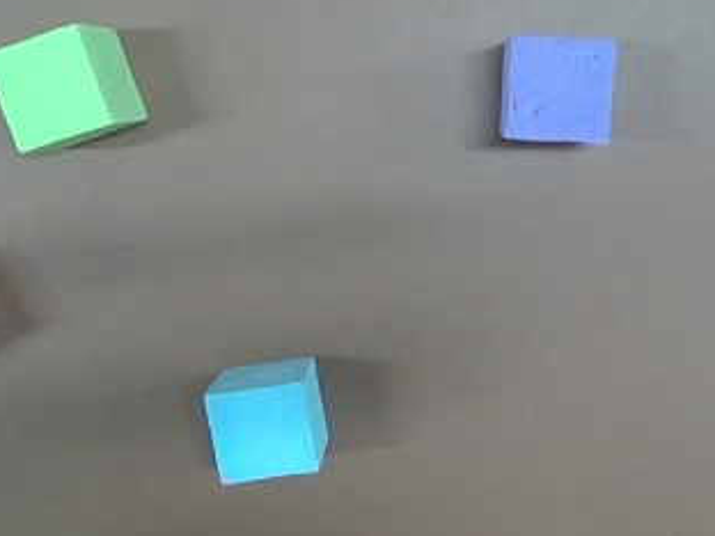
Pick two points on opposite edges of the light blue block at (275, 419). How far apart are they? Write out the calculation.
True span: about 6.8 cm
Endpoints: (209, 429), (323, 413)
Apparent span = sqrt((323 - 209)^2 + (429 - 413)^2) = 115 px
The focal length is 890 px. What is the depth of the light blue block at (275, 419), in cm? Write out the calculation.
Depth = focal length * true span / apparent span = 890 * 6.8 / 115 = 52.6 cm
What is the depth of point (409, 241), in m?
0.58
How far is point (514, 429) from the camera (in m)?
0.60
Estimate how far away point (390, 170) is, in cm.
57.1
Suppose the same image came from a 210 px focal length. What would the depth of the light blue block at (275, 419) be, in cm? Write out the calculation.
Depth = focal length * true span / apparent span = 210 * 6.8 / 115 = 12.4 cm
